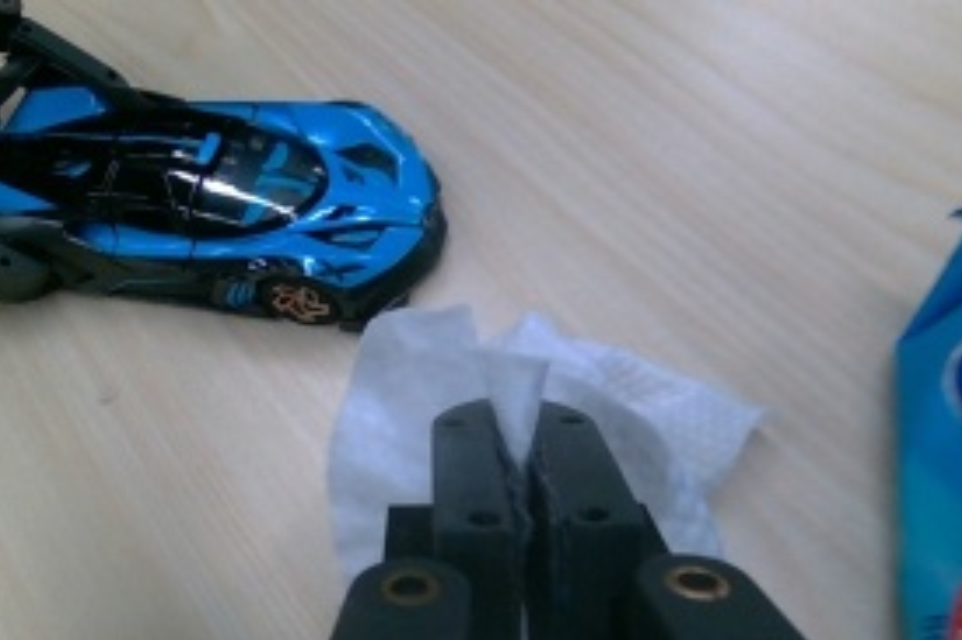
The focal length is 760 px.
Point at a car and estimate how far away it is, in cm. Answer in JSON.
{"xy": [253, 208], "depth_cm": 21.1}
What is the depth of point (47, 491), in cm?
20.5
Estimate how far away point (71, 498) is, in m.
0.20
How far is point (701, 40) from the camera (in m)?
0.26
